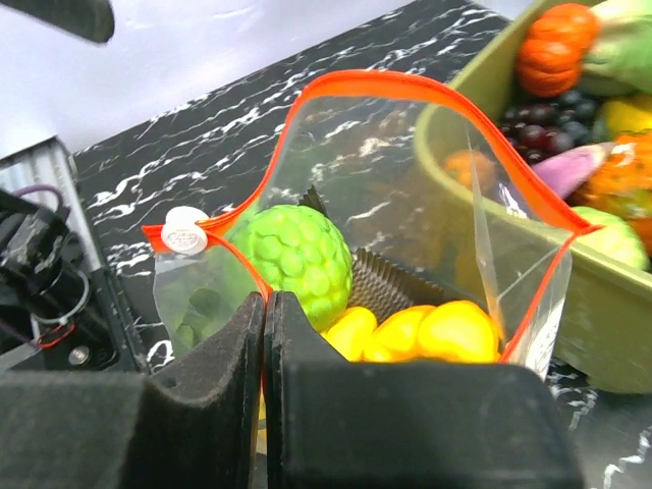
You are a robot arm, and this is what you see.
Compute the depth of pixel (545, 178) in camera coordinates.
0.365m, roughly.

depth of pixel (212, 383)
Around 0.071m.

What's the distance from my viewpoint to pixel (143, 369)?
About 0.418m from the camera.

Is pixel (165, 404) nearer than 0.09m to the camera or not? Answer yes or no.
Yes

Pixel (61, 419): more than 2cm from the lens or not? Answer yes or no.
Yes

